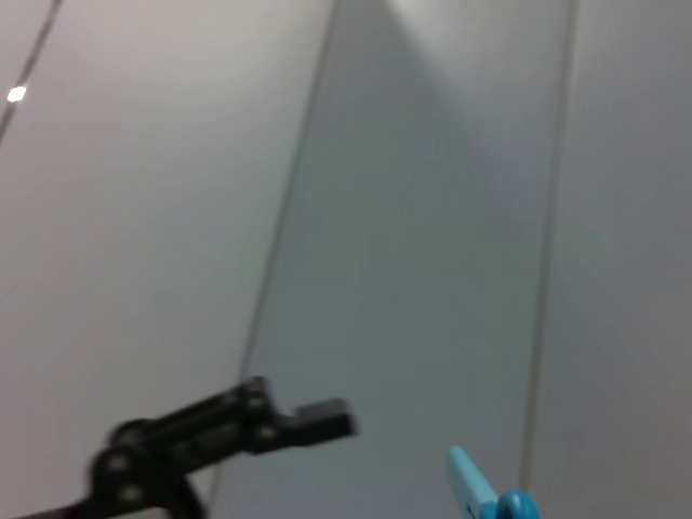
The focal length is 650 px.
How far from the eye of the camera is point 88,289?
713 millimetres

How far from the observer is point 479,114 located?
70.3 cm

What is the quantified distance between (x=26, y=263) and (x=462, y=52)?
0.527 m

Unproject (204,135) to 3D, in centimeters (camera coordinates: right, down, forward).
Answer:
(-18.5, -15.7, 82.0)

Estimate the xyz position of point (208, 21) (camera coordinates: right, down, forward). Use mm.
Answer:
(-185, -306, 842)

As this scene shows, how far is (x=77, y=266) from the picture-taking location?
2.322 feet

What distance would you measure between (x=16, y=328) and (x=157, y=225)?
0.186 meters

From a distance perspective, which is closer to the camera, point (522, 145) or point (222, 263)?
point (522, 145)

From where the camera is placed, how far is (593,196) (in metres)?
0.569

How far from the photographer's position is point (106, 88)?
29.52 inches

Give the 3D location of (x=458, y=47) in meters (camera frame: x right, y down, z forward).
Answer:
(0.123, -0.249, 0.765)

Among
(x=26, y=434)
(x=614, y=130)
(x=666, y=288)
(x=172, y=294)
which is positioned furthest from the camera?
(x=172, y=294)

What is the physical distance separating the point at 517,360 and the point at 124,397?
0.429 metres

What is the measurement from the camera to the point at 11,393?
25.82 inches

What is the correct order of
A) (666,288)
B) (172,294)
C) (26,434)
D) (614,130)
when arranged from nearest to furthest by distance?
1. (666,288)
2. (614,130)
3. (26,434)
4. (172,294)

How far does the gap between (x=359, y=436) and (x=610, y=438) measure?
24.8 cm

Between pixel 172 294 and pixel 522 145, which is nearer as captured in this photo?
pixel 522 145

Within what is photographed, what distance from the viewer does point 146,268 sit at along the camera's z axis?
29.72 inches

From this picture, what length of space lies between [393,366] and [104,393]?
316mm

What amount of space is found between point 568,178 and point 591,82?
0.100m

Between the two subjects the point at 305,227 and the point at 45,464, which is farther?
the point at 305,227

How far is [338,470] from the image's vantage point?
645 millimetres

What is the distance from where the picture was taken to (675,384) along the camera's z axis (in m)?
0.462
